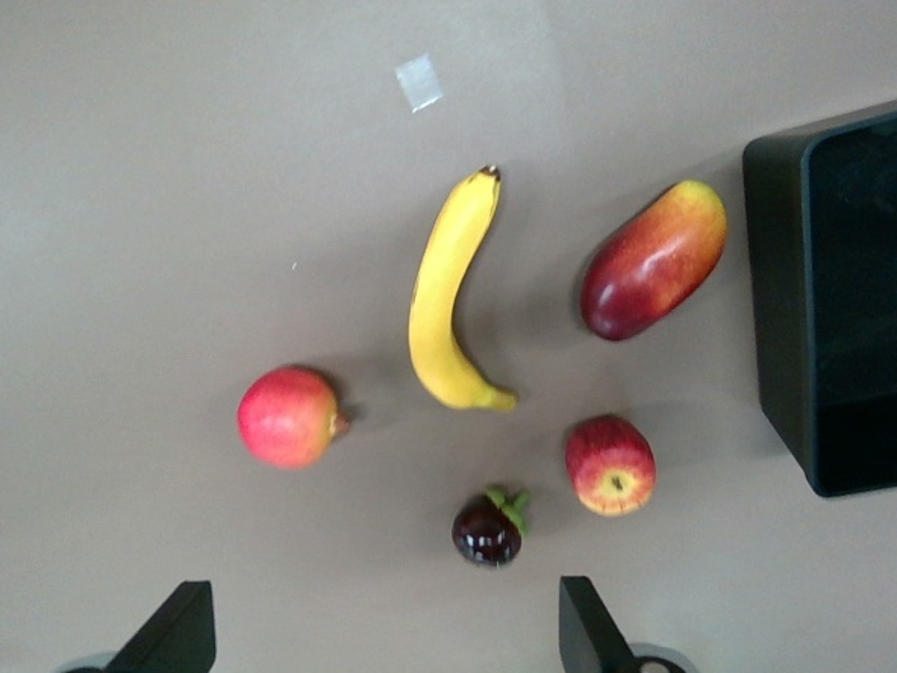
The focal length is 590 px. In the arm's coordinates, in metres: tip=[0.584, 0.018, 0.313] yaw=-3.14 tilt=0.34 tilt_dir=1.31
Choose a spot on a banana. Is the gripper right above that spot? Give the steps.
Banana: pixel (447, 297)
Spot straight below the gripper: (447, 295)
Error right in the image ≈ 0.001 m
Error up in the image ≈ -0.002 m
Image right, in the arm's axes = (cos(yaw), sin(yaw)) = (cos(-3.14), sin(-3.14)) = (-1.000, -0.002)
Image up, in the arm's axes = (-sin(yaw), cos(yaw)) = (0.002, -1.000)
Move = error right × image right + error up × image up = 0.001 × (-1.000, -0.002) + (-0.002) × (0.002, -1.000) = (-0.001, 0.002) m
New position = tip + move = (0.584, 0.018) + (-0.001, 0.002) = (0.583, 0.020) m
Distance to move = √((-0.001)² + 0.002²) = 0.002 m
Lined up (within 0.02 m)? 0.002 < 0.02, so yes
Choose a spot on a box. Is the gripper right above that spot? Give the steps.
Box: pixel (779, 303)
Spot straight below the gripper: (447, 295)
Error right in the image ≈ 0.222 m
Error up in the image ≈ 0.002 m
Image right, in the arm's axes = (cos(yaw), sin(yaw)) = (cos(-3.14), sin(-3.14)) = (-1.000, -0.002)
Image up, in the arm's axes = (-sin(yaw), cos(yaw)) = (0.002, -1.000)
Move = error right × image right + error up × image up = 0.222 × (-1.000, -0.002) + 0.002 × (0.002, -1.000) = (-0.222, -0.002) m
New position = tip + move = (0.584, 0.018) + (-0.222, -0.002) = (0.362, 0.016) m
Distance to move = √((-0.222)² + (-0.002)²) = 0.222 m
Lined up (within 0.02 m)? 0.222 ≥ 0.02, so no
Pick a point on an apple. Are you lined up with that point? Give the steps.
Apple: pixel (609, 464)
Spot straight below the gripper: (447, 295)
Error right in the image ≈ 0.123 m
Error up in the image ≈ -0.123 m
Image right, in the arm's axes = (cos(yaw), sin(yaw)) = (cos(-3.14), sin(-3.14)) = (-1.000, -0.002)
Image up, in the arm's axes = (-sin(yaw), cos(yaw)) = (0.002, -1.000)
Move = error right × image right + error up × image up = 0.123 × (-1.000, -0.002) + (-0.123) × (0.002, -1.000) = (-0.123, 0.123) m
New position = tip + move = (0.584, 0.018) + (-0.123, 0.123) = (0.461, 0.141) m
Distance to move = √((-0.123)² + 0.123²) = 0.174 m
Lined up (within 0.02 m)? 0.174 ≥ 0.02, so no
